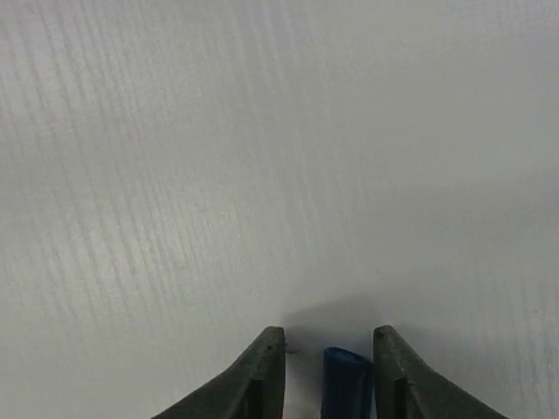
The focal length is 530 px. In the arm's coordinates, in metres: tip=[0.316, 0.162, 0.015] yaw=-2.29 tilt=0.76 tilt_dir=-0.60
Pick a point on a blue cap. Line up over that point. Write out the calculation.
Blue cap: pixel (348, 383)
Going straight down, the gripper lands at: (328, 337)
Offset right in the image ≈ 0.006 m
Offset up in the image ≈ -0.011 m
Image right, in the arm's axes = (cos(yaw), sin(yaw)) = (cos(-2.29), sin(-2.29)) = (-0.659, -0.752)
Image up, in the arm's axes = (-sin(yaw), cos(yaw)) = (0.752, -0.659)
Move = offset right × image right + offset up × image up = 0.006 × (-0.659, -0.752) + (-0.011) × (0.752, -0.659) = (-0.012, 0.003) m
Goal = tip + move = (0.316, 0.162) + (-0.012, 0.003) = (0.304, 0.165) m
Length of the move = √((-0.012)² + 0.003²) = 0.012 m
Lined up before the move (within 0.02 m)? 0.012 < 0.02, so yes
